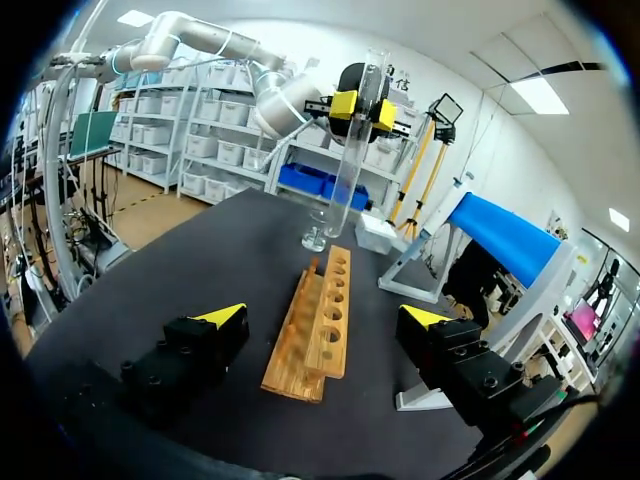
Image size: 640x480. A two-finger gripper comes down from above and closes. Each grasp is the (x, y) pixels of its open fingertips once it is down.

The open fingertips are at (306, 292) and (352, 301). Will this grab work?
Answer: Yes

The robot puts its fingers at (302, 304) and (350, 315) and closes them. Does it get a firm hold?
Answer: Yes

